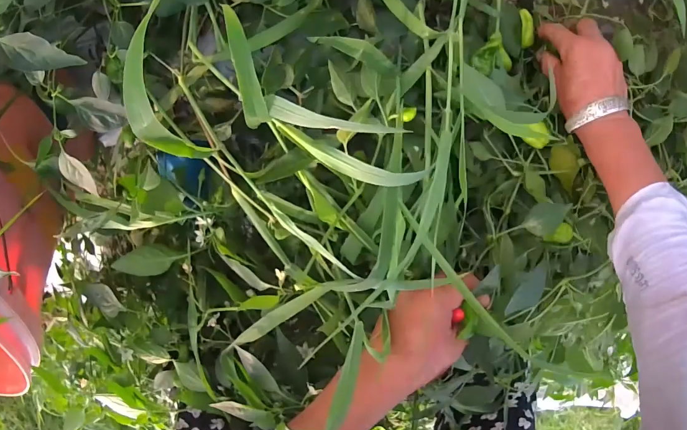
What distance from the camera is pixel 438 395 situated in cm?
32.2

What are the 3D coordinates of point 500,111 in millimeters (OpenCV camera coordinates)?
(130, -88, 293)

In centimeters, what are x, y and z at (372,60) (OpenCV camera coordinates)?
(1.8, -10.2, 23.8)

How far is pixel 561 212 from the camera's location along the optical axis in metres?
0.282

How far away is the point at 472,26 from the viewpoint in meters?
0.368

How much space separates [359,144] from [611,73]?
23.0cm

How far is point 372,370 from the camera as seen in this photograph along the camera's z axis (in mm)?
263

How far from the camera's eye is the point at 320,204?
26.1 cm

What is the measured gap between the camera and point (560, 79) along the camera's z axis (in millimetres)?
289

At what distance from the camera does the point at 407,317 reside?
27.4 centimetres

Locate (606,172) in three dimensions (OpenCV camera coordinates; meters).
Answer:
(0.211, -0.035, 0.255)

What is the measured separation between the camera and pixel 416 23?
0.788ft

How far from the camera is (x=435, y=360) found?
0.884ft

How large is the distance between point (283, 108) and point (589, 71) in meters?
0.259
